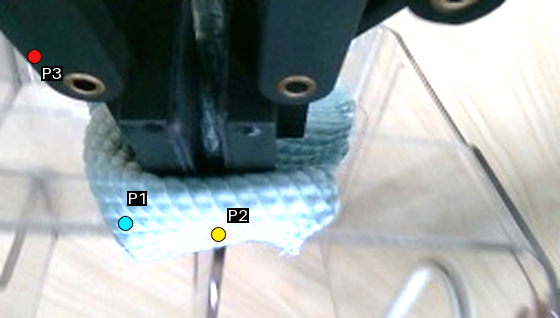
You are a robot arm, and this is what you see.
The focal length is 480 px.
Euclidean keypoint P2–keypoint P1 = 1.9 cm
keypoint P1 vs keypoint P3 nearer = keypoint P3
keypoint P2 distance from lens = 9.6 cm
